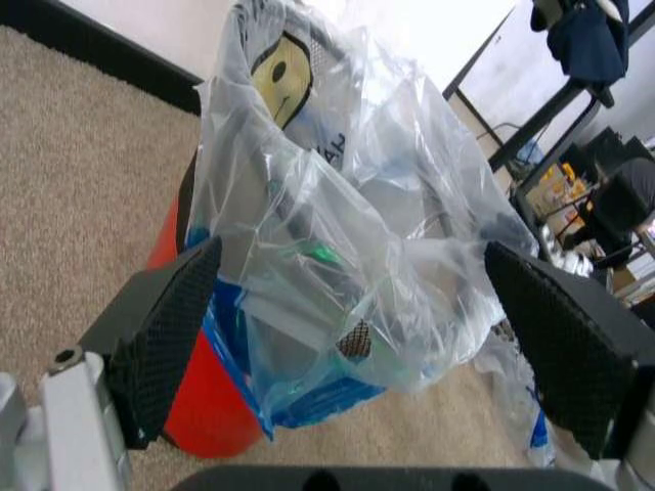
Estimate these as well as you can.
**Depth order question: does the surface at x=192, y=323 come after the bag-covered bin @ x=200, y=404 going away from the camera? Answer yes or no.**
no

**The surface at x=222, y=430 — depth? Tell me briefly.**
The z-distance from the camera to the surface at x=222, y=430 is 29.0 centimeters.

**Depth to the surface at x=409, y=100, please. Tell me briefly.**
The distance between the lens and the surface at x=409, y=100 is 31.5 centimeters.

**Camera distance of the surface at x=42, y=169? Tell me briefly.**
The range from the camera to the surface at x=42, y=169 is 34.7 centimeters.

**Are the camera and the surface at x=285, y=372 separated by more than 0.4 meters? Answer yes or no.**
no

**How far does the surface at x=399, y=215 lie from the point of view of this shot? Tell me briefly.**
The surface at x=399, y=215 sits 32.0 centimeters from the camera.

